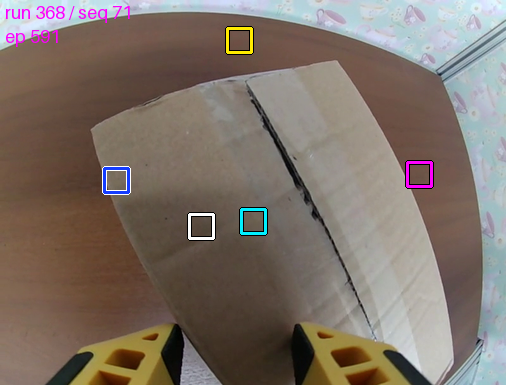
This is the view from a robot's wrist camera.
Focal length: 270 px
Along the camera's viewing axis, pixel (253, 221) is 9.5 centimetres out.
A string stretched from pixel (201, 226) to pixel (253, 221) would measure 1.9 centimetres.
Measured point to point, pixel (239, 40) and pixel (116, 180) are 30.6 centimetres apart.
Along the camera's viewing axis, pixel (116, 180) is 8.4 centimetres out.
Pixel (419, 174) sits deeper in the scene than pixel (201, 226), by 26.1 centimetres.
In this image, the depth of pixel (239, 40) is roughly 30.9 centimetres.
